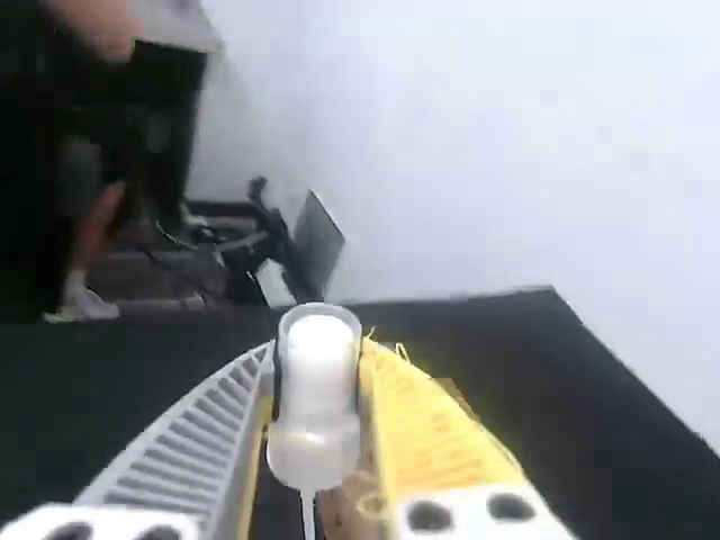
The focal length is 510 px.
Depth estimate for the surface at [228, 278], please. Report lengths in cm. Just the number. 180.4
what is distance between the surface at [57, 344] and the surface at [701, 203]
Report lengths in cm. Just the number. 75.7
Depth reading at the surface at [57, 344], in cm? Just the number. 47.6
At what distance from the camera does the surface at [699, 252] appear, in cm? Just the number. 65.5
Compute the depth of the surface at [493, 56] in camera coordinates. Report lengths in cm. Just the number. 96.1
